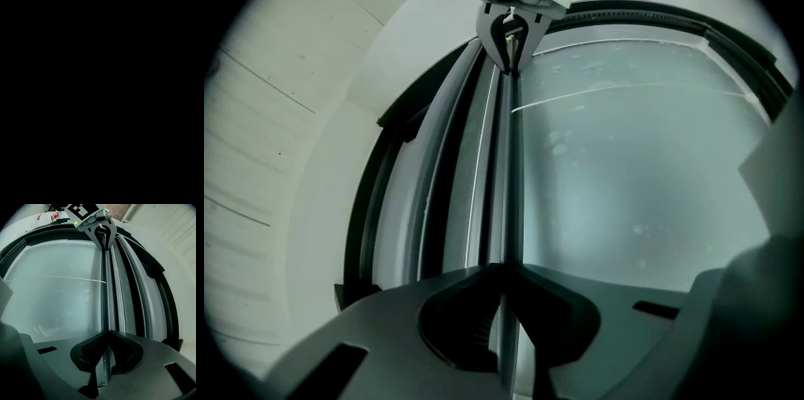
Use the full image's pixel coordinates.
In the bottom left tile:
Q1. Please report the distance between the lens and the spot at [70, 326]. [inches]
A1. 5.7

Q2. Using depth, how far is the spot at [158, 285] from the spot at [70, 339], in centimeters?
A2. 89.0

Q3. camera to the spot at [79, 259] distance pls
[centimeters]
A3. 20.6

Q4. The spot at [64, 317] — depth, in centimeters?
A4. 15.1

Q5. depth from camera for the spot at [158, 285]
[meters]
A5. 0.446

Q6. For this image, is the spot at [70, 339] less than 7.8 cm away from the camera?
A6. Nope.

